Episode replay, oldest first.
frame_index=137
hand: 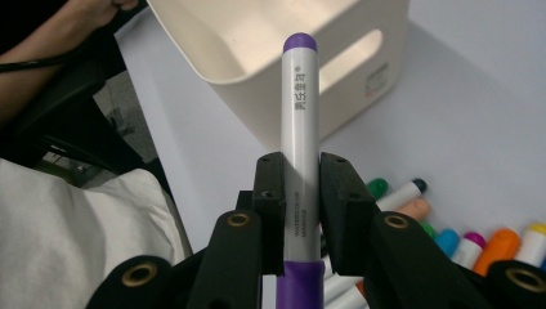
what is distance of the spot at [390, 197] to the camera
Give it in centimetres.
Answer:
25.1 centimeters.
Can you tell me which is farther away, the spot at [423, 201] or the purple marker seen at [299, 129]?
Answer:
Farther: the spot at [423, 201]
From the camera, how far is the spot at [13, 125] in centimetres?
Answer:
Its depth is about 44.8 centimeters.
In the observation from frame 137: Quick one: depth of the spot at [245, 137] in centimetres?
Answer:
I'd say 34.2 centimeters.
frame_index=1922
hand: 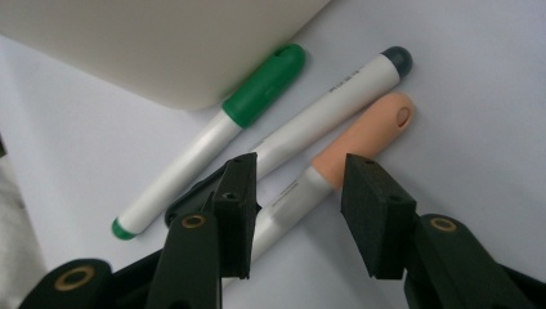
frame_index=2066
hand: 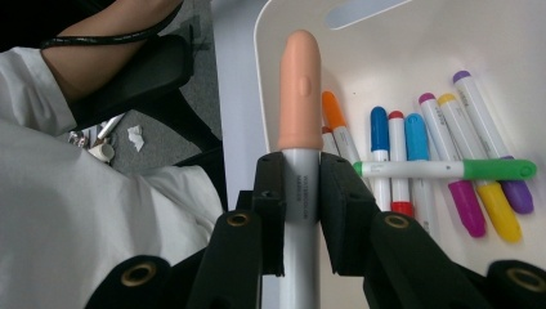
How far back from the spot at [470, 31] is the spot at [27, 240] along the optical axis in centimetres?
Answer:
Around 7.9 centimeters, I think.
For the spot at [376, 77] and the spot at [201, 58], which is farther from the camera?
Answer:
the spot at [201, 58]
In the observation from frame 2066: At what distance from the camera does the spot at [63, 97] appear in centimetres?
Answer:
That's 39.7 centimeters.
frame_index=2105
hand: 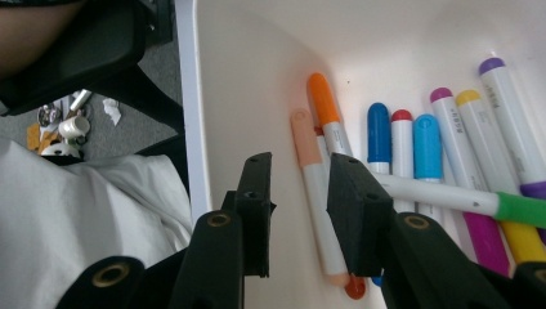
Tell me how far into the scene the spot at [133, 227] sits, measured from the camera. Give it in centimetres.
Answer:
I'd estimate 35.3 centimeters.
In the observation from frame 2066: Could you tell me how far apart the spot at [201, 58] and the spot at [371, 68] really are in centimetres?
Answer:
About 121.3 centimeters, straight-line.
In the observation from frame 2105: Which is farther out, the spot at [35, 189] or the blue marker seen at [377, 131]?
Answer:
Farther: the spot at [35, 189]
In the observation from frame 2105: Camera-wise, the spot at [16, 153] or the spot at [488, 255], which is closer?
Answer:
Pretty sure it's the spot at [488, 255].
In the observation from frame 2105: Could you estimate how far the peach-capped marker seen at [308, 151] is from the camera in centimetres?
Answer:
Roughly 21.9 centimeters.
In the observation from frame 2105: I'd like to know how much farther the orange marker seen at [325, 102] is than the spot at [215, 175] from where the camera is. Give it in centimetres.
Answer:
by 11.3 centimeters
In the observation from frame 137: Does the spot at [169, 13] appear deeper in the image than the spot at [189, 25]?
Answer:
no
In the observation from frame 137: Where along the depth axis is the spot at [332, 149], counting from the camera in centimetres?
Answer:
Somewhere near 29.7 centimeters.
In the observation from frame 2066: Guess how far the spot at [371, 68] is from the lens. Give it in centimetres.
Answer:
Estimated at 29.2 centimeters.
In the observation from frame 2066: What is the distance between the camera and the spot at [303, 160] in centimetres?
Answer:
Maybe 9.5 centimeters.
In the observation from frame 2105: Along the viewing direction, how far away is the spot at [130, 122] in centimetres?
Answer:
122.6 centimeters from the camera.
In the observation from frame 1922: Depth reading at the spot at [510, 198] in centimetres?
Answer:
It's about 10.6 centimeters away.
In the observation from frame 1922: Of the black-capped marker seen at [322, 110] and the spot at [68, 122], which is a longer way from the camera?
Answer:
The spot at [68, 122] is the more distant one.
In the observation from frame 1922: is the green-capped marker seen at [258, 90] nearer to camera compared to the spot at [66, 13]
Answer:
no
